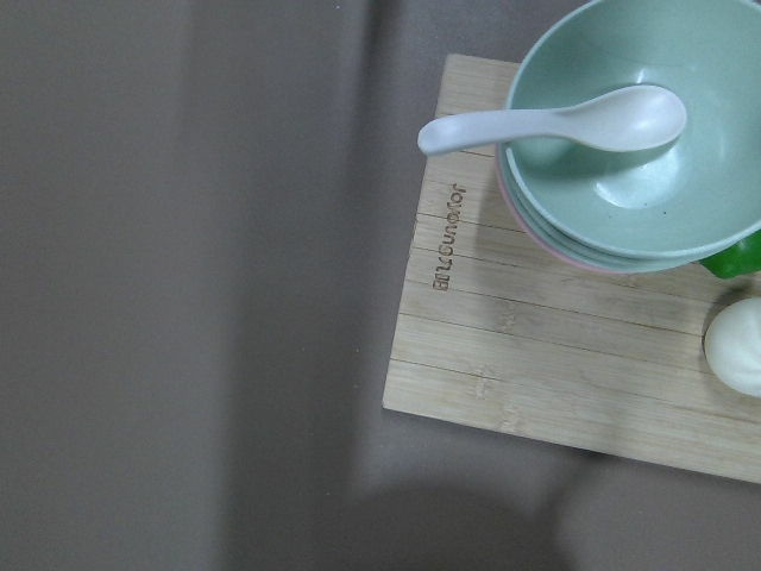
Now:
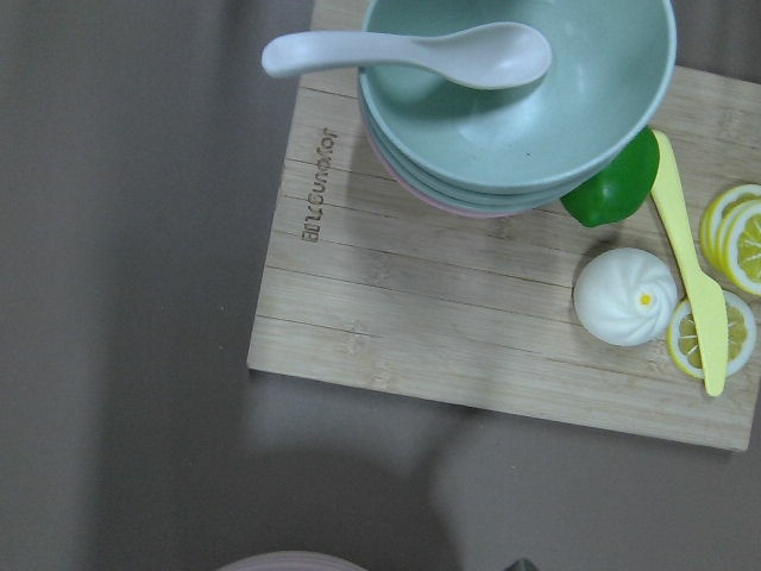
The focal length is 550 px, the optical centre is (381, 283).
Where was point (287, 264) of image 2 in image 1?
[419, 311]
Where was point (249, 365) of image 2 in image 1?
[384, 405]
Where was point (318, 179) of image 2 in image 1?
[447, 231]
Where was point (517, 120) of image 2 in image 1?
[652, 179]
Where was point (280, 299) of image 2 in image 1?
[412, 344]
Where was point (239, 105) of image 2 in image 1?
[374, 164]
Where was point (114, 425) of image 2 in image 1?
[262, 455]
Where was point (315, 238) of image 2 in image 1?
[445, 287]
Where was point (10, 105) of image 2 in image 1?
[176, 171]
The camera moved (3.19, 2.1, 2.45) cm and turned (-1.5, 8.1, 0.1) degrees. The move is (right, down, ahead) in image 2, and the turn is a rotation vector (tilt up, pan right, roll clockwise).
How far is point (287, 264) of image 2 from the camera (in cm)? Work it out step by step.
In image 1: (419, 311)
Lens distortion: small
With the camera's turn undone = (419, 311) rotated by (1.5, -8.1, -0.1) degrees = (341, 297)
Shift in x = 341 - 287 = 54 px
Pixels from centre = 341 - 381 = -40 px
Depth = (focal length * move right - pixels from centre * move ahead) / shift = (550 * 3.19 - (-40) * 2.45) / 54 = (1754.5 - (-98)) / 54 = 1852.5 / 54 = 34.3 cm
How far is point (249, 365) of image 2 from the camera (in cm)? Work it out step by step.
In image 1: (384, 405)
Lens distortion: small
With the camera's turn undone = (384, 405) rotated by (1.5, -8.1, -0.1) degrees = (306, 391)
Shift in x = 306 - 249 = 57 px
Pixels from centre = 306 - 381 = -75 px
Depth = (focal length * move right - pixels from centre * move ahead) / shift = (550 * 3.19 - (-75) * 2.45) / 57 = (1754.5 - (-183.75)) / 57 = 1938.25 / 57 = 34.0 cm
